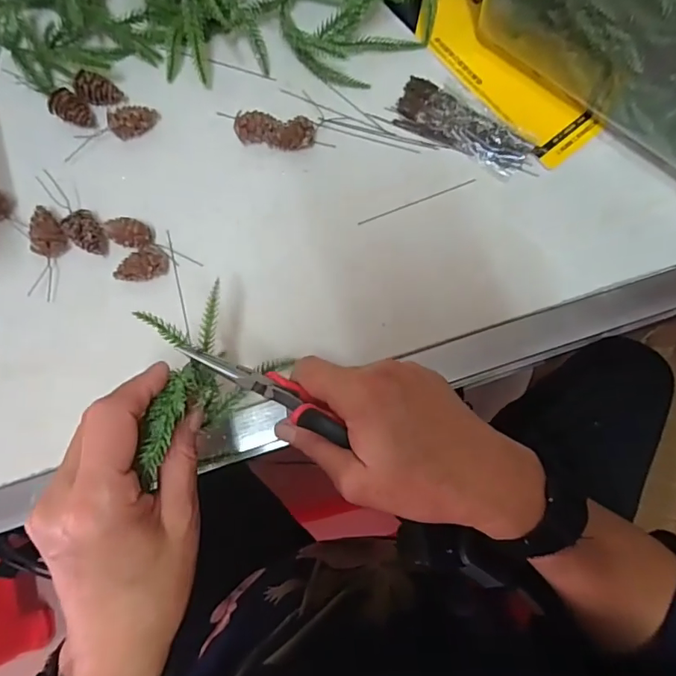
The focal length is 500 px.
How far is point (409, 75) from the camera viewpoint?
0.41 meters

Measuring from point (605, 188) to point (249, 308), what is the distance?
0.30m

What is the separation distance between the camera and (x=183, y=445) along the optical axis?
262 mm

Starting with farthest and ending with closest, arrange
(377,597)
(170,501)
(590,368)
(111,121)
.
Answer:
1. (590,368)
2. (111,121)
3. (377,597)
4. (170,501)

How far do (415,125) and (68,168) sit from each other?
275 mm

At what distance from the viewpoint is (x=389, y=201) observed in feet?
1.29

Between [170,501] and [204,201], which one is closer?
[170,501]

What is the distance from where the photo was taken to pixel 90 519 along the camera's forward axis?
210mm

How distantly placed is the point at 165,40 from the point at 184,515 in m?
0.36

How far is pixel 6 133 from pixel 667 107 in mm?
491

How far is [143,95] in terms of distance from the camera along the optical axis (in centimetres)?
40.2

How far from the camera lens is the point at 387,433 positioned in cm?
24.3

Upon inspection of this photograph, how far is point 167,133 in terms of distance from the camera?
1.310 feet

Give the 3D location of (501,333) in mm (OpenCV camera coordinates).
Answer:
(123, -4, 378)

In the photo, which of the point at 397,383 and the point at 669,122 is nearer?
the point at 397,383

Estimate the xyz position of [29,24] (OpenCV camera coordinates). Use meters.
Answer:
(-0.246, -0.250, 0.398)

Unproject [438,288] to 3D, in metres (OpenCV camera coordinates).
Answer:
(0.077, -0.038, 0.384)

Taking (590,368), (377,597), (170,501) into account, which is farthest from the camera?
(590,368)

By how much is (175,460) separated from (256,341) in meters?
0.13

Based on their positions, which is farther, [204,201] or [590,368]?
[590,368]

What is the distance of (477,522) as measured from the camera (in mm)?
239

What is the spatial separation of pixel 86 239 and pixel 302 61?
224mm

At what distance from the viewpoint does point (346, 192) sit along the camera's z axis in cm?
39.3
